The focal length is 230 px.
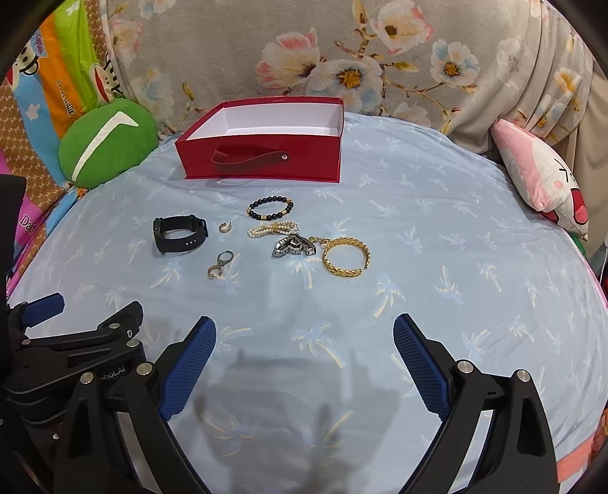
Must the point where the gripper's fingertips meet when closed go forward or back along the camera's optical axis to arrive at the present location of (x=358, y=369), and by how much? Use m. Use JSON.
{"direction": "forward", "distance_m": 0.062}

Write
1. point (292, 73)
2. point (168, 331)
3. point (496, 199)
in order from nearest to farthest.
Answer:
point (168, 331)
point (496, 199)
point (292, 73)

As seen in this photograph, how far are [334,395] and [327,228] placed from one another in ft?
0.704

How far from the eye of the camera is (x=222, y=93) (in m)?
0.542

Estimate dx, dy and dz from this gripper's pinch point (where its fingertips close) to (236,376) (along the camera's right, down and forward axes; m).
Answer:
(-0.063, 0.072, 0.057)

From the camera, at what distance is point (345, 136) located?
54.4 cm

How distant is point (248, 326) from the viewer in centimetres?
22.2

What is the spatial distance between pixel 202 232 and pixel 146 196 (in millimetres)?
246

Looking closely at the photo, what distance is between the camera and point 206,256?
0.944ft

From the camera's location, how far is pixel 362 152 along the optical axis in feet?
1.675

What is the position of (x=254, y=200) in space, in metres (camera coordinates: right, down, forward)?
(-0.084, -0.090, 0.373)

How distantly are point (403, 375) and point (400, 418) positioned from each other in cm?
4.2

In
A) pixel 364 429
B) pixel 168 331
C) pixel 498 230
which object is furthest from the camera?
pixel 498 230

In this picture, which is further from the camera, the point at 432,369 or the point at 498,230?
the point at 498,230

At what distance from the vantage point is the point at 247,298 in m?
0.245

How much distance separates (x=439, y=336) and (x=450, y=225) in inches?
8.37

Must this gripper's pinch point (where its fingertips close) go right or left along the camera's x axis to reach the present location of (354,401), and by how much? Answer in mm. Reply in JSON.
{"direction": "right", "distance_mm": 41}

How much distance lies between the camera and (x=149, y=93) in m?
0.497

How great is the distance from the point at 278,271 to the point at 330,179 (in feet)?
0.747

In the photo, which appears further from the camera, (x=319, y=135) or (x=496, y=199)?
(x=496, y=199)

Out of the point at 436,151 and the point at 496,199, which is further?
the point at 436,151

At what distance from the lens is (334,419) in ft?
0.529

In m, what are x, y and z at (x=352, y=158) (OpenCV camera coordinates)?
(0.104, -0.215, 0.487)

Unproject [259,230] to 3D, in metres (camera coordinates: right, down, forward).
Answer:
(-0.063, -0.035, 0.317)

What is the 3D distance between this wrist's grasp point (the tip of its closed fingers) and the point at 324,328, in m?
0.099

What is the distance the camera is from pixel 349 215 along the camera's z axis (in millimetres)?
345

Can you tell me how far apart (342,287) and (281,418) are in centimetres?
15.0
